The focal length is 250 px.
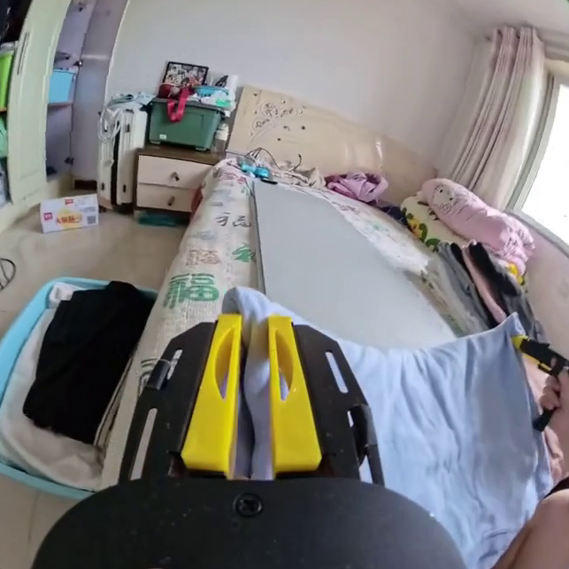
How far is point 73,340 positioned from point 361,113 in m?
2.33

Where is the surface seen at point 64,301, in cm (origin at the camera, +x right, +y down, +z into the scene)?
(-54.7, 2.8, 46.2)

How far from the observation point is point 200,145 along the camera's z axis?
1491 millimetres

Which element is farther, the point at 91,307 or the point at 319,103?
the point at 319,103

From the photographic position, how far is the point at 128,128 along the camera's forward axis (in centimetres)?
117.0

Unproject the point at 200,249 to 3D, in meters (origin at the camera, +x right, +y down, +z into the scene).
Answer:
(-0.179, -0.079, 0.512)

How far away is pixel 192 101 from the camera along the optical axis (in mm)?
1302

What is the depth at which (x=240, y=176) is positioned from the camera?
3.955 ft

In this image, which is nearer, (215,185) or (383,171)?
(215,185)

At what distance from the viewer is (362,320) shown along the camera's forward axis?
408mm

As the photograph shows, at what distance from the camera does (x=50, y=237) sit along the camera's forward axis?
3.409ft

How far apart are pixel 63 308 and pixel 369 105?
93.18 inches

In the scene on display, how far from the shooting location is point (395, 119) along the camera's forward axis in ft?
5.95

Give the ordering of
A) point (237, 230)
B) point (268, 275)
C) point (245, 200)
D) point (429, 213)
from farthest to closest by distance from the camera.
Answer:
point (429, 213) > point (245, 200) > point (237, 230) > point (268, 275)

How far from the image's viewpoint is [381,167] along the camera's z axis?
1.99 m

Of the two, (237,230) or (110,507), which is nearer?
(110,507)

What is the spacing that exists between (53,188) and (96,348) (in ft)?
6.56

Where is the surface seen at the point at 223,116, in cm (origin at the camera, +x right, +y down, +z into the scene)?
(-38.7, -117.6, 147.9)

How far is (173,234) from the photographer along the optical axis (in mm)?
1439

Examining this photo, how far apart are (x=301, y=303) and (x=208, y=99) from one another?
5.397ft

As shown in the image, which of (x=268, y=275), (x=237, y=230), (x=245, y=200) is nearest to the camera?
(x=268, y=275)

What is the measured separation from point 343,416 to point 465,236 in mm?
1552

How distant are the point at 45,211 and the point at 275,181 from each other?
1.38 m
